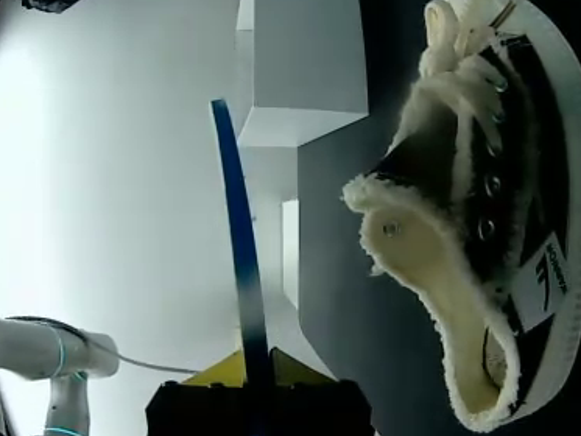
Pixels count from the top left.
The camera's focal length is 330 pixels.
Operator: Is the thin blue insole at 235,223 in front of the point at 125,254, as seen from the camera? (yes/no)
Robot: yes
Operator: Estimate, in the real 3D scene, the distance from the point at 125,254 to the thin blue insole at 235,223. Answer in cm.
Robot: roughly 149.8 cm
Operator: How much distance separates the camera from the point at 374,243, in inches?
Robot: Roughly 7.0 in.
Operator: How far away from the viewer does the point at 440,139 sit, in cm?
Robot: 12.6 cm from the camera.
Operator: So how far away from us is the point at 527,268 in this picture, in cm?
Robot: Maybe 10.7 cm.
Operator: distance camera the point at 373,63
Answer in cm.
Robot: The depth is 35.5 cm.
